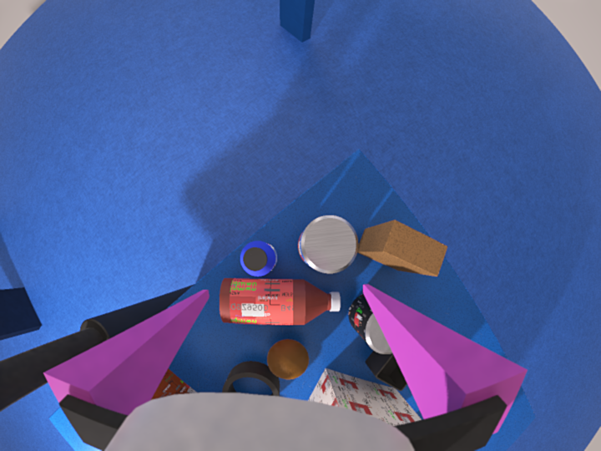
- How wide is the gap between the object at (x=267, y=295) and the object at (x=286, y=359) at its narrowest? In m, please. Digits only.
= 0.028
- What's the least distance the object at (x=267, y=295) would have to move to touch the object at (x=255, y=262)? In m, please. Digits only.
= 0.008
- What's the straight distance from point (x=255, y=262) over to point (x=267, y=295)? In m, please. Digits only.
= 0.066
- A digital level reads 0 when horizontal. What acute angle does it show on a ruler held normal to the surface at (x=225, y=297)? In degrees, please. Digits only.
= 73
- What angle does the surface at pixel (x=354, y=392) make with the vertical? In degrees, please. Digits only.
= 0
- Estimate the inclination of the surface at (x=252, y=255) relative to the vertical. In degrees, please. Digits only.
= 90
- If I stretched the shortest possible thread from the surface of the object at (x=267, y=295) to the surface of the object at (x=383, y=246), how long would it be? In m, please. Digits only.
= 0.072
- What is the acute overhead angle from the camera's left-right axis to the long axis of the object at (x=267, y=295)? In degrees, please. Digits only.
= 0
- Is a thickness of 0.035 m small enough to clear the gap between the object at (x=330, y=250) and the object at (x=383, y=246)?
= no
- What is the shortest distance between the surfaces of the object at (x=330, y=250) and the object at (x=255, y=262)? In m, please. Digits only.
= 0.035
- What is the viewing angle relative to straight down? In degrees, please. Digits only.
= 6
